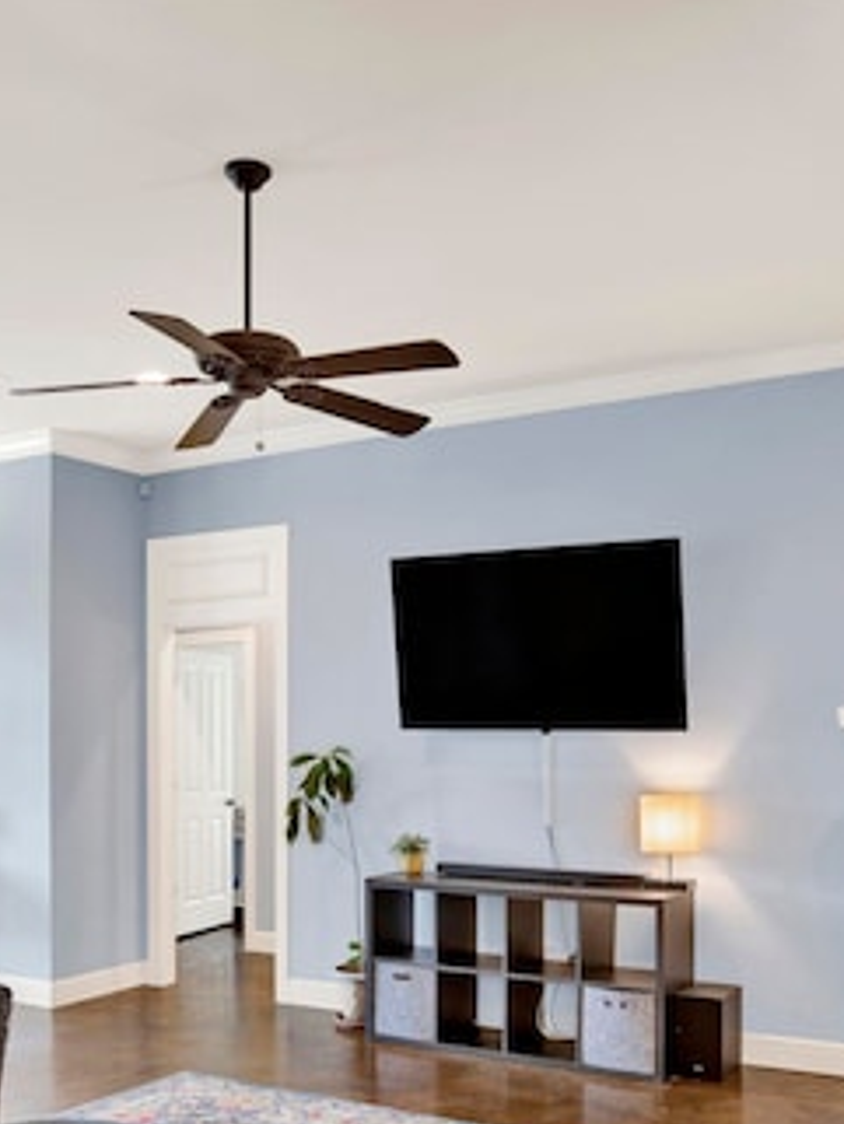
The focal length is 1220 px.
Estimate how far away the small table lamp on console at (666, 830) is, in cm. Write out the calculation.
Edge pixels: (670, 790), (670, 879)
Physical size ≈ 37.1 cm
Apparent size = 879 - 790 = 89 px
Depth = focal length * physical size / apparent size = 1220 * 37.1 / 89 = 508.6 cm
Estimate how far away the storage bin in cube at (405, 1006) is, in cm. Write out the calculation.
Edge pixels: (404, 961), (405, 1041)
Physical size ≈ 36.0 cm
Apparent size = sqrt((405 - 404)^2 + (1041 - 961)^2) = 80 px
Depth = focal length * physical size / apparent size = 1220 * 36.0 / 80 = 549.0 cm
